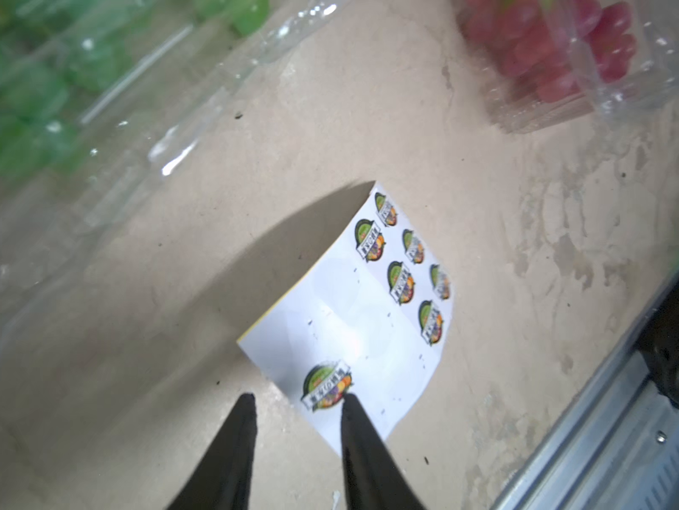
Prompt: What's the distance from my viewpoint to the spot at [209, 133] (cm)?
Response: 12.6 cm

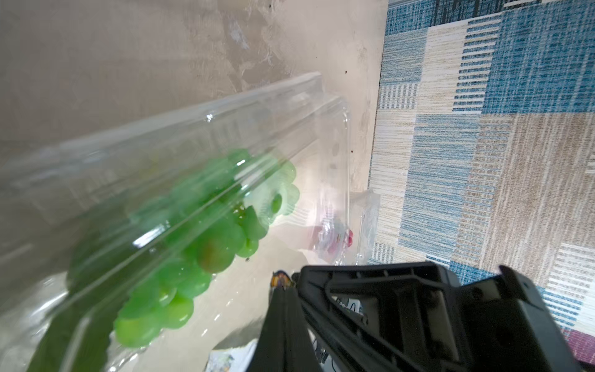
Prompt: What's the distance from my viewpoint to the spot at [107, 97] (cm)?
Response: 10.4 cm

